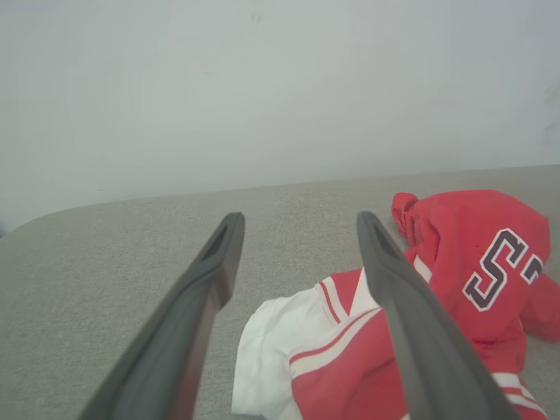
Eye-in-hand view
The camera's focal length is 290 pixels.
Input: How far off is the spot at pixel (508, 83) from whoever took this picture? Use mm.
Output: Around 586 mm.
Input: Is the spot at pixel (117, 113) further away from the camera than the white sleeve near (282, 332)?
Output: Yes.
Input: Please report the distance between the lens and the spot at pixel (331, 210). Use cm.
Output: Around 38.0 cm.
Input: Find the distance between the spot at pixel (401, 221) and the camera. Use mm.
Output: Around 313 mm.
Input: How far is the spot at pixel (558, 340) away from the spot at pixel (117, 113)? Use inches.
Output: Around 27.9 in.
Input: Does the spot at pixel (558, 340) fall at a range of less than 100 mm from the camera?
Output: No.
